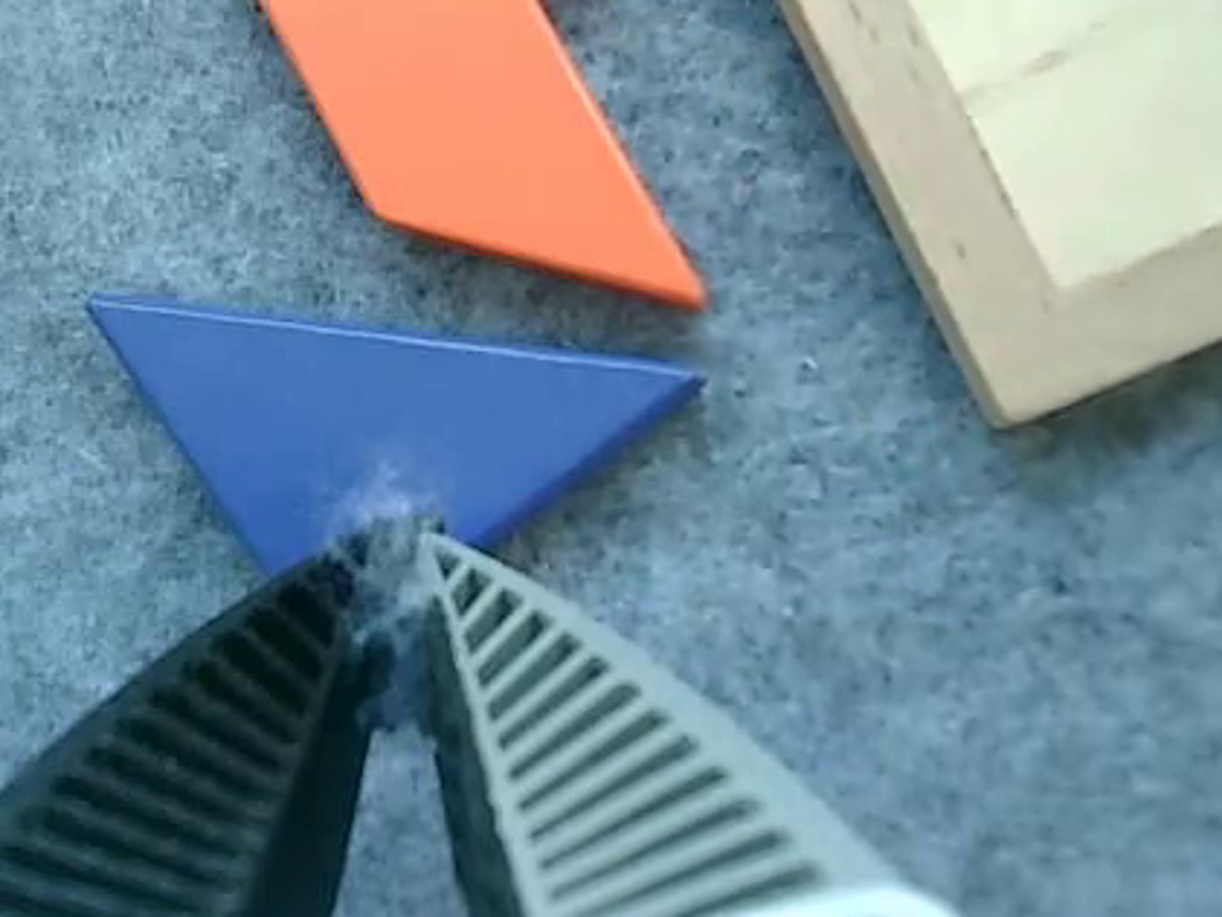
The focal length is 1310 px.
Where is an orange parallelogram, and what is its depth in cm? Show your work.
Position in the image: (471, 134)
Edge pixels: (333, 138), (544, 16)
Size in pixels = sqrt((544 - 333)**2 + (138 - 16)**2) = 244 px
True size ~ 2.5 cm
Depth = focal length * true size / size in pixels = 1310 * 2.5 / 244 = 13.4 cm
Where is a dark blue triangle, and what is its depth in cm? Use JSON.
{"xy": [323, 430], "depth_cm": 13.4}
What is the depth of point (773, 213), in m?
0.136
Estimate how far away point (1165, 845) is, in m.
0.123
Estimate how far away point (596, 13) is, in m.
0.142
